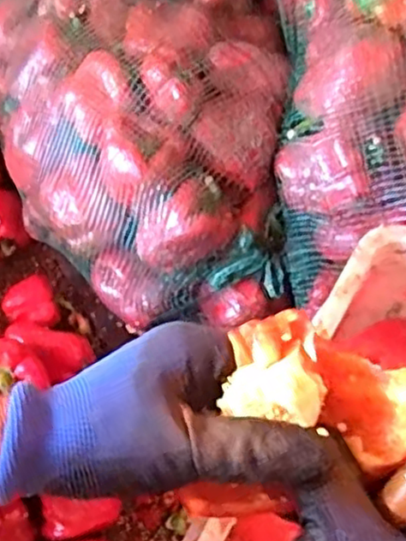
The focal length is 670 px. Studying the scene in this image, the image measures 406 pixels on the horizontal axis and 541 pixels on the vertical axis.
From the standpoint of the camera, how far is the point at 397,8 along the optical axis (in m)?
0.81

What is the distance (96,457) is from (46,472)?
24 mm

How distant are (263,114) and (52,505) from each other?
0.51 metres

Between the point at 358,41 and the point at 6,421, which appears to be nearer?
the point at 6,421

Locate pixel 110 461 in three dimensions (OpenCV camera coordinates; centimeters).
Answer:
(-3.9, 8.1, 27.3)

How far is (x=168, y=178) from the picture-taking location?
30.41 inches

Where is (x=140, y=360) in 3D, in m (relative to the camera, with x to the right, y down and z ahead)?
(-0.028, 0.041, 0.302)

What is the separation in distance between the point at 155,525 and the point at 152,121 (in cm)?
47.6

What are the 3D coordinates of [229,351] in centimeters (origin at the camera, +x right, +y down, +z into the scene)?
(1.1, 3.7, 30.7)

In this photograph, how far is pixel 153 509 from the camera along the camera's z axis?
78.7 cm

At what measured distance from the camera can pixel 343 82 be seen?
0.79m

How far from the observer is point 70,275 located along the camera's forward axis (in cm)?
97.3

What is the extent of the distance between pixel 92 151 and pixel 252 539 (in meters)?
0.48

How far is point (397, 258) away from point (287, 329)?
12.46 inches

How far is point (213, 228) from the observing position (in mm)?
772

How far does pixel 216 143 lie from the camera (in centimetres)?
80.8

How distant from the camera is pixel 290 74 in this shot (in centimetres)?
86.9

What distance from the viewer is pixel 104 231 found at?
0.81 meters

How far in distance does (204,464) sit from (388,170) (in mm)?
561
